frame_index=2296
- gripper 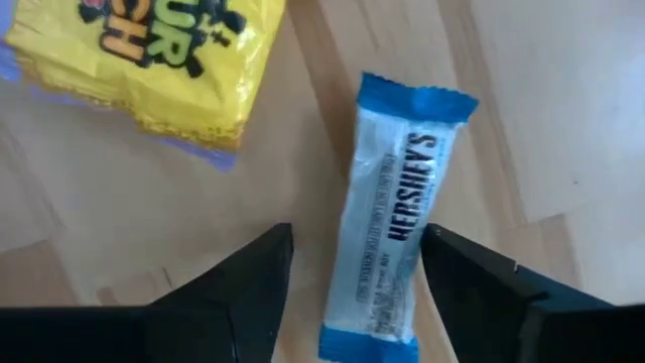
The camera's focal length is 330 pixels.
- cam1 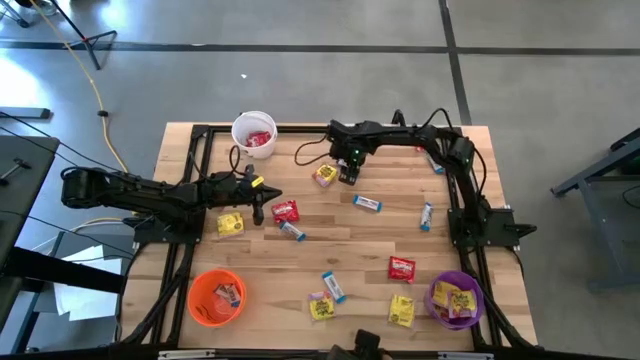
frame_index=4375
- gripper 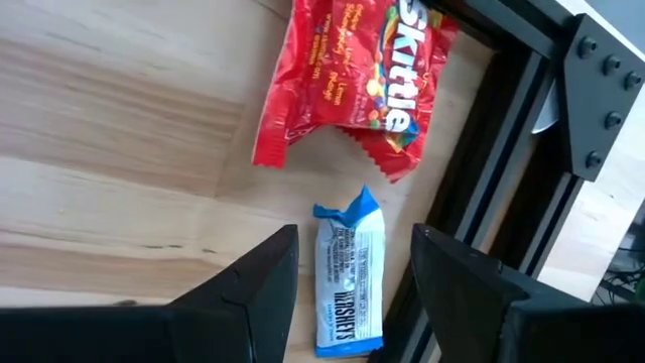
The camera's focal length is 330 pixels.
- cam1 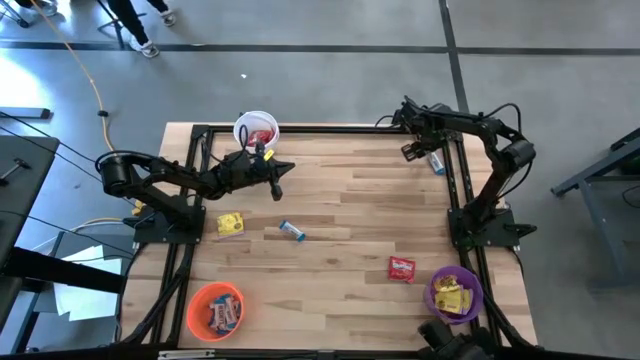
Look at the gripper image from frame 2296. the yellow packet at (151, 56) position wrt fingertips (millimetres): 52 to the left / 57 up / 14 back
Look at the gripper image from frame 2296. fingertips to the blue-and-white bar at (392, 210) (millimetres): 8 to the right / 14 up / 10 back
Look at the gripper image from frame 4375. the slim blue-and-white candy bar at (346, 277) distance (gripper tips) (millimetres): 35
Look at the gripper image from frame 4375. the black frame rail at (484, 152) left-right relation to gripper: right
